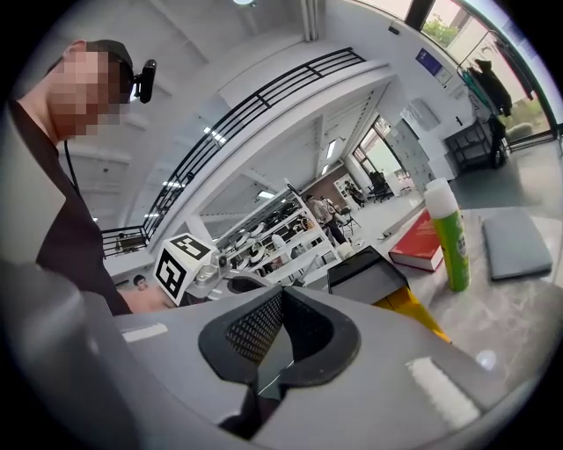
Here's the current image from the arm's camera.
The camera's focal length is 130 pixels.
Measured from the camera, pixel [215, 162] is 7 feet away.
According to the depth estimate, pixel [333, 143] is 11 feet from the camera.
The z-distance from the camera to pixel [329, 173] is 17 feet.
